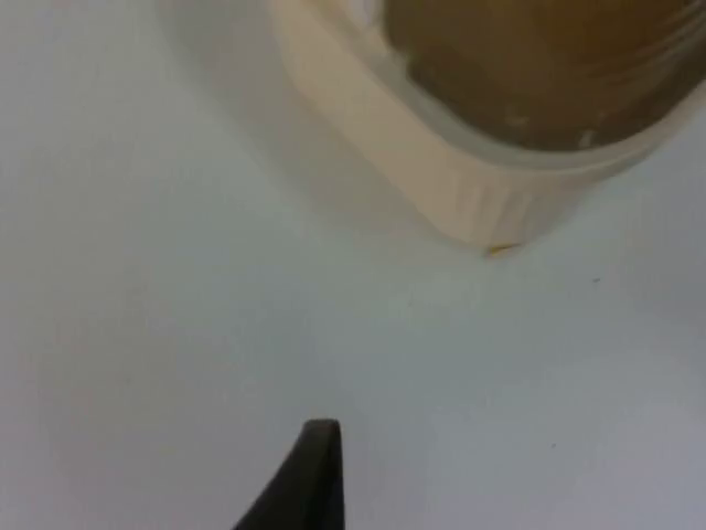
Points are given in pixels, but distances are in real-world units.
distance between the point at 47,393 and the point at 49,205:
4.6 in
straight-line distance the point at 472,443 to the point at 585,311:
3.7 in
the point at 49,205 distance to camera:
16.4 in
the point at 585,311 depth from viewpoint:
14.5 in
